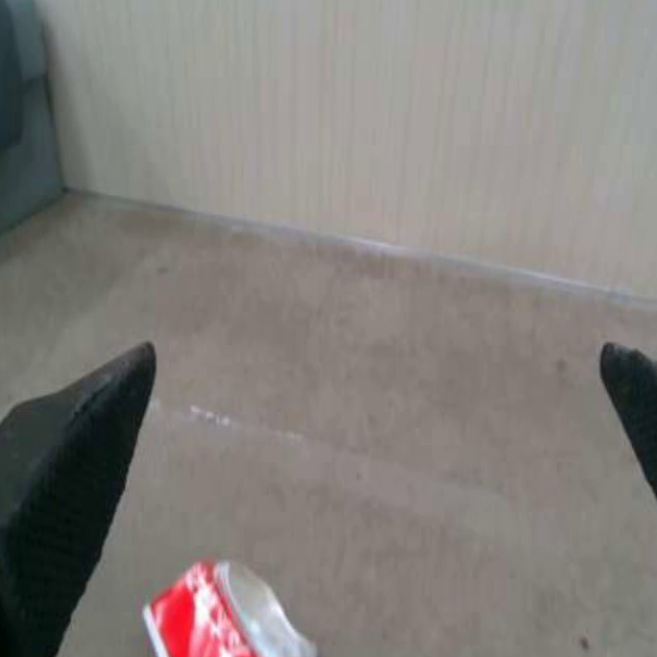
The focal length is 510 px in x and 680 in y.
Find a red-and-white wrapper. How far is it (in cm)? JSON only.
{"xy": [222, 631], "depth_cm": 40.1}
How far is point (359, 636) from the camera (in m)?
0.434
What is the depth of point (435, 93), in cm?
81.4
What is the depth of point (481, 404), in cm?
66.5
